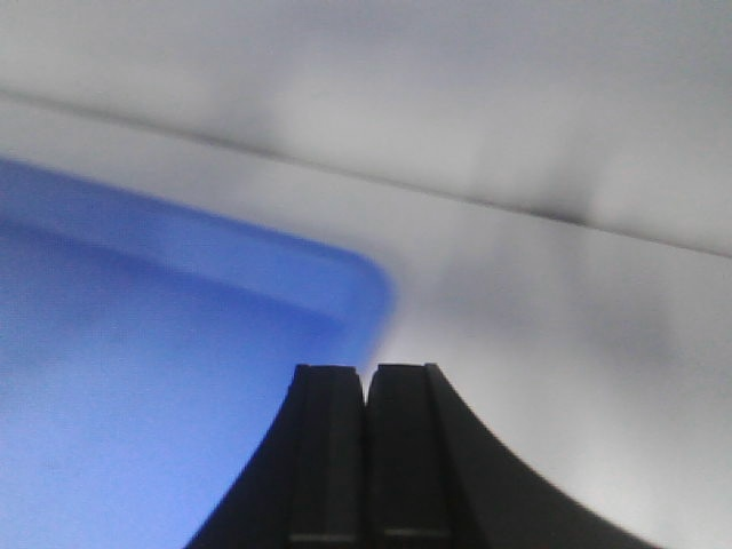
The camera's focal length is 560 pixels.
Going straight from the surface at x=154, y=302 to the surface at x=47, y=251 covers 0.090 m.
Looking through the camera, the surface at x=253, y=307 is about 0.320 m away.
In camera coordinates, the surface at x=275, y=309 has a depth of 0.319 m.
From the look of it, the surface at x=173, y=468 is 0.242 m from the camera.
The z-distance from the camera to the surface at x=256, y=24 is 0.414 m.
The picture puts the surface at x=542, y=49 at a depth of 0.355 m.
The straight-line distance between the surface at x=253, y=307 and the surface at x=275, y=309 is 0.012 m.
The camera's distance to the surface at x=47, y=251 comes out to 0.353 m.
